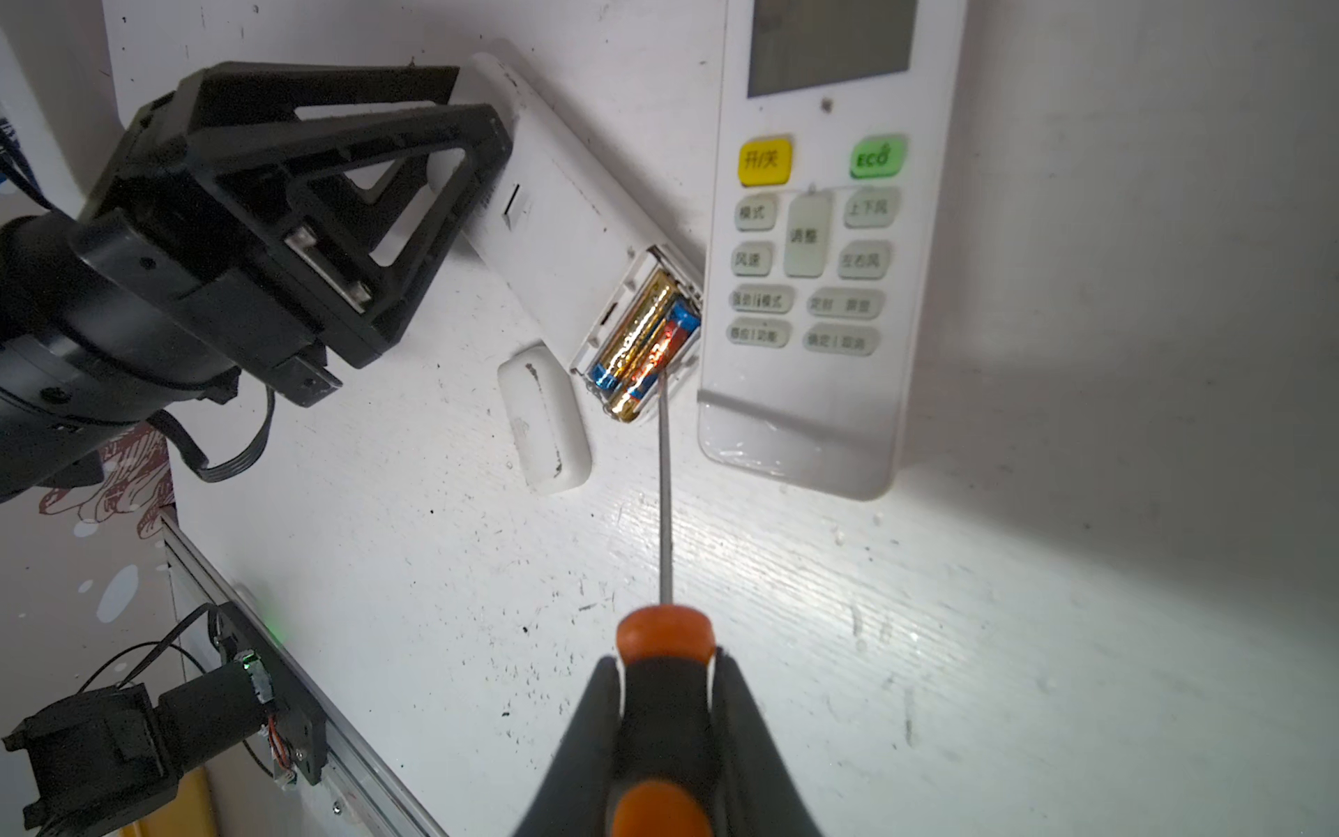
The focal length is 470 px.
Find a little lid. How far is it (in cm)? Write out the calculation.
Location: (542, 420)
Endpoints: (525, 348), (565, 491)
Size in pixels = √((565 − 525)² + (491 − 348)²) = 148 px
Real size ≈ 5.4 cm
Depth = focal length × real size / size in pixels = 470 × 5.4 / 148 = 17.1 cm
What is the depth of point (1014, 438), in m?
0.11
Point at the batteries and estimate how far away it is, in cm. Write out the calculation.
Location: (646, 340)
Endpoints: (608, 414), (680, 278)
Size in pixels = √((680 − 608)² + (414 − 278)²) = 154 px
Real size ≈ 4.7 cm
Depth = focal length × real size / size in pixels = 470 × 4.7 / 154 = 14.3 cm
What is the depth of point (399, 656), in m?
0.30
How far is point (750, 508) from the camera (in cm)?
14.9
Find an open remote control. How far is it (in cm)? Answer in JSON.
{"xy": [558, 225], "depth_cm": 15.2}
